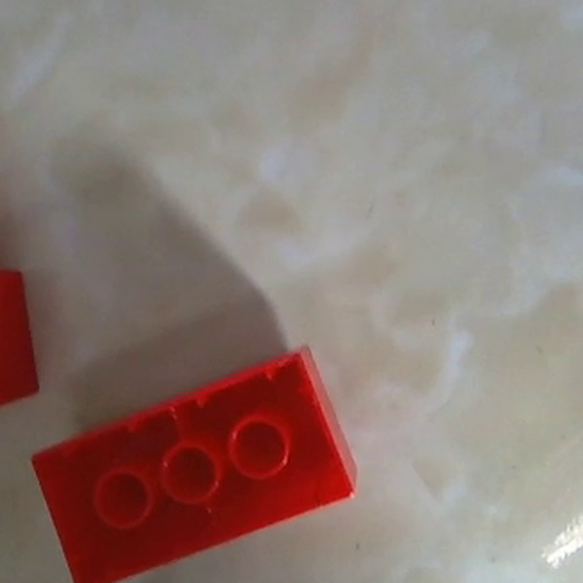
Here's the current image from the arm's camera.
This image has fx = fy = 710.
Longest side of the red lego at [172, 481] — how long? I need it in metres. -> 0.065 meters
Teleop here, how wide is the red lego at [172, 481] so I can set the jaws? I need it in metres. -> 0.031 meters
please estimate depth for the red lego at [172, 481]
I need it in metres. -> 0.151 meters
